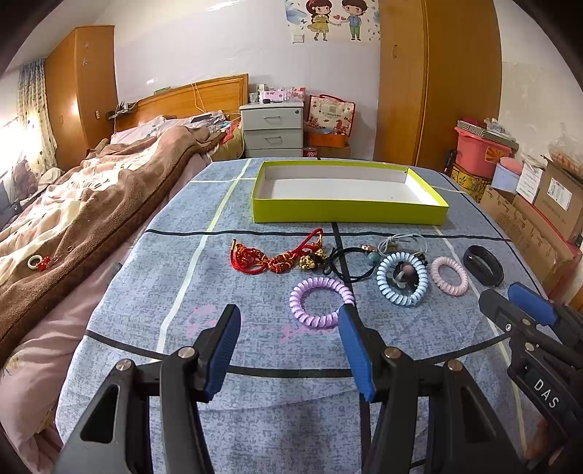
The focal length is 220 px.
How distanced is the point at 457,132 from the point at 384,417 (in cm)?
133.1

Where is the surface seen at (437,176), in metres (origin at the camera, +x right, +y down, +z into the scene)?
(0.356, -0.177, 0.425)

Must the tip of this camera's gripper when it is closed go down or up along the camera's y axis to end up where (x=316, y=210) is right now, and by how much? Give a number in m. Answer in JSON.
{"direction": "up", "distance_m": 0.084}

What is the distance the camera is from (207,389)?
6.2 cm

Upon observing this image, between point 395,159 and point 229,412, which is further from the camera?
point 395,159

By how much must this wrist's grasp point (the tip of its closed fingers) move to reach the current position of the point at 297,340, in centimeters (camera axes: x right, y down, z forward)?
(0.7, 3.2, 2.6)

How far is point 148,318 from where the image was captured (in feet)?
0.549

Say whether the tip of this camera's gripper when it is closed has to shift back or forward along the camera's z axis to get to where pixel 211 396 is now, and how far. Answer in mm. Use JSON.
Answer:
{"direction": "back", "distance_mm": 68}

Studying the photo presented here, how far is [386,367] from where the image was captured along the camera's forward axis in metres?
0.071

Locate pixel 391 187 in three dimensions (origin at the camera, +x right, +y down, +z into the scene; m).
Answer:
(0.185, -0.115, 0.362)

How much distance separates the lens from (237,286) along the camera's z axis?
20.4 centimetres

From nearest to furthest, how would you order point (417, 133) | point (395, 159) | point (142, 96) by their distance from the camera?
point (417, 133) → point (395, 159) → point (142, 96)

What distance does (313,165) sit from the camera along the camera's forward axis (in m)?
0.375

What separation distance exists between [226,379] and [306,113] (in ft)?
5.708

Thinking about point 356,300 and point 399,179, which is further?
point 399,179

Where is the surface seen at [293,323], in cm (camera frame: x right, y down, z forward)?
(0.4, 5.8, 17.2)

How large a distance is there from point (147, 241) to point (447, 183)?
1.907 feet

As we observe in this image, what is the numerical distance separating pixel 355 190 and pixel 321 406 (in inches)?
12.48

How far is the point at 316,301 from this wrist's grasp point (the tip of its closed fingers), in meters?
0.064

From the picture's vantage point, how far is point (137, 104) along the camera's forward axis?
141.3 cm

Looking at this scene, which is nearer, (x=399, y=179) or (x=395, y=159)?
(x=399, y=179)

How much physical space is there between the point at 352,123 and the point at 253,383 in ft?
6.320

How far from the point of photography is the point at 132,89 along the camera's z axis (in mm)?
1366

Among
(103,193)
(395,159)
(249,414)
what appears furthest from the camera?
(395,159)

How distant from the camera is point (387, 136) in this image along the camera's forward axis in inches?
52.35

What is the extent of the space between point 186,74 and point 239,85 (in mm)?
574

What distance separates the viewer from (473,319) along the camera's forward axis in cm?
15.6
